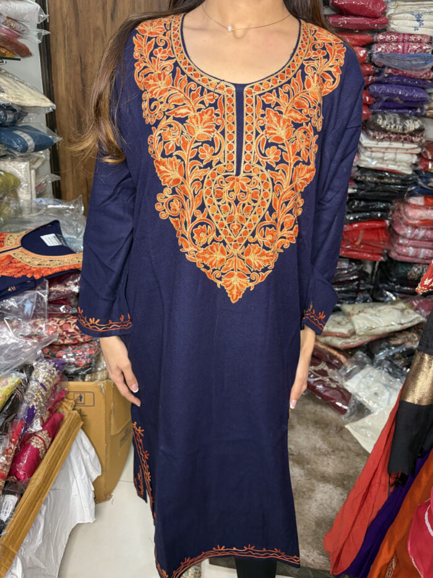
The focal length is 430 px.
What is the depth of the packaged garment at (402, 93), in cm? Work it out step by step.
Edge pixels: (368, 91), (429, 96)
Actual size ≈ 28.1 cm
Size in the image = √((429 - 368)² + (96 - 91)²) = 61 px
Depth = focal length · actual size / size in the image = 430 · 28.1 / 61 = 198.1 cm
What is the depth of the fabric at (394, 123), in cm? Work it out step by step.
Edge pixels: (367, 120), (424, 127)
Actual size ≈ 26.4 cm
Size in the image = √((424 - 367)² + (127 - 120)²) = 57 px
Depth = focal length · actual size / size in the image = 430 · 26.4 / 57 = 199.2 cm
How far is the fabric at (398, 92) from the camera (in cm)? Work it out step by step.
Edge pixels: (368, 91), (429, 96)
Actual size ≈ 28.1 cm
Size in the image = √((429 - 368)² + (96 - 91)²) = 61 px
Depth = focal length · actual size / size in the image = 430 · 28.1 / 61 = 198.1 cm
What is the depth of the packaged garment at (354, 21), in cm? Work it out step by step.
Edge pixels: (327, 20), (388, 22)
Actual size ≈ 26.9 cm
Size in the image = √((388 - 327)² + (22 - 20)²) = 61 px
Depth = focal length · actual size / size in the image = 430 · 26.9 / 61 = 189.6 cm
